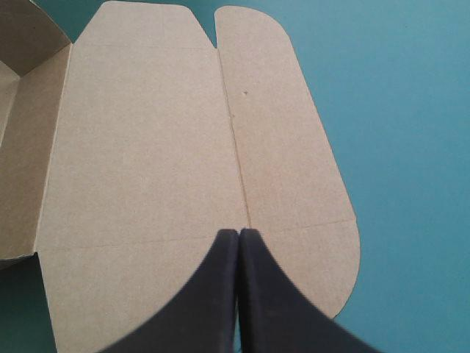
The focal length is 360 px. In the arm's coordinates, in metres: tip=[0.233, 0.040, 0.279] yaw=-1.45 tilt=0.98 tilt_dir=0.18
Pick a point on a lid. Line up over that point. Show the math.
Lid: pixel (147, 132)
Spot straight below the gripper: (256, 349)
Offset right in the picture ≈ -0.112 m
Offset up in the picture ≈ 0.205 m
Picture right, in the arm's axes = (cos(yaw), sin(yaw)) = (cos(-1.45), sin(-1.45)) = (0.121, -0.993)
Picture up, in the arm's axes = (-sin(yaw), cos(yaw)) = (0.993, 0.121)
Move = offset right · picture right + offset up · picture up = -0.112 · (0.121, -0.993) + 0.205 · (0.993, 0.121) = (0.190, 0.136) m
Target = tip + move = (0.233, 0.040) + (0.190, 0.136) = (0.423, 0.176) m
Length of the move = √(0.190² + 0.136²) = 0.234 m
Lined up before moving (within 0.02 m)? 0.234 ≥ 0.02, so no
